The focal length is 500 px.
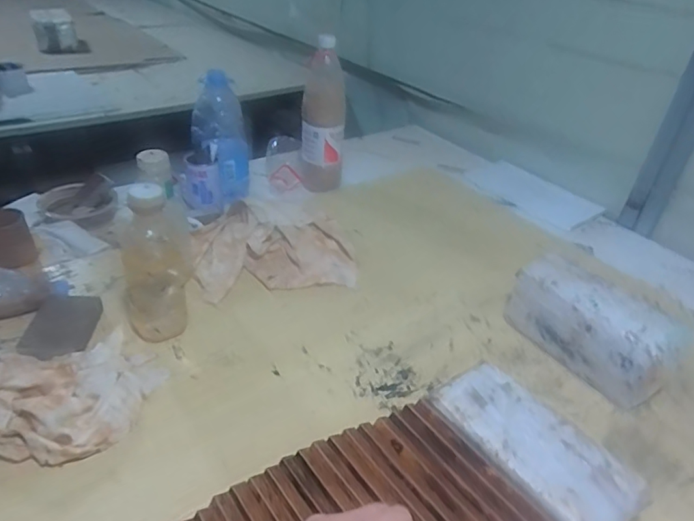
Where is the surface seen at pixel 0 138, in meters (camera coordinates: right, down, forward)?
(-0.853, -0.300, 1.227)

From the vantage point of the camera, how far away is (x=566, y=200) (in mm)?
1123

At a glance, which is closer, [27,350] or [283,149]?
[27,350]

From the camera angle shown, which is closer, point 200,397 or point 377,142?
point 200,397

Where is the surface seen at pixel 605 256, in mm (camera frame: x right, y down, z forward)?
(511, -7, 987)

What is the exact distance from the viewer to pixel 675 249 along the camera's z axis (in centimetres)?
102.0

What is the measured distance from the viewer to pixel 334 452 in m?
0.49

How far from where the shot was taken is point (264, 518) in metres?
0.43

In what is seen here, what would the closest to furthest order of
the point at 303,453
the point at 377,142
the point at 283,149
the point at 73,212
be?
the point at 303,453 < the point at 73,212 < the point at 283,149 < the point at 377,142

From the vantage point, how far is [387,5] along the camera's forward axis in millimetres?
1511

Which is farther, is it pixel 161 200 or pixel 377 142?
pixel 377 142

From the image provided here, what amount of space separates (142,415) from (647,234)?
1.01 metres

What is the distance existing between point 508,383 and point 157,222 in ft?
1.46

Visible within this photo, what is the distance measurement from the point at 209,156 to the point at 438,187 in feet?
1.67

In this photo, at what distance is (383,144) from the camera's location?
51.18 inches

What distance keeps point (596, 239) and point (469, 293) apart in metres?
0.39

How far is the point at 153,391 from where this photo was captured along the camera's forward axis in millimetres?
598

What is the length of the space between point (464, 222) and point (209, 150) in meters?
0.52

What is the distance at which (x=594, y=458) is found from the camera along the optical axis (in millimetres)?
502

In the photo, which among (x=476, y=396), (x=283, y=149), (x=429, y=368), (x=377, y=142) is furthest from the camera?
(x=377, y=142)

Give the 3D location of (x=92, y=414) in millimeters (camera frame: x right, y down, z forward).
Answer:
(-278, 168, 545)

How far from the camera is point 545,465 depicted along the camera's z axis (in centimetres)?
49.5

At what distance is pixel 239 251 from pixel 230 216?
0.306 ft
